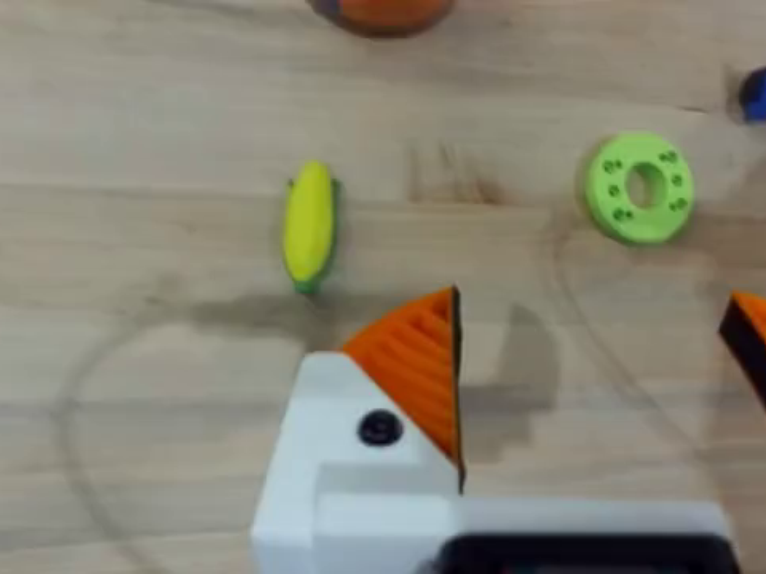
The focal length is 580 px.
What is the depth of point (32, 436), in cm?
37.1
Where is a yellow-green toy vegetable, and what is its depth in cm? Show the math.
Position in the image: (310, 225)
Opposite edges: (307, 292), (313, 162)
Apparent size = √((313 - 307)² + (292 - 162)²) = 130 px
Physical size ≈ 9.1 cm
Distance from the camera = focal length · physical size / apparent size = 580 · 9.1 / 130 = 40.6 cm
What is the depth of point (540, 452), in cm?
44.7
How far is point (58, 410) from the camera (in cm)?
37.5
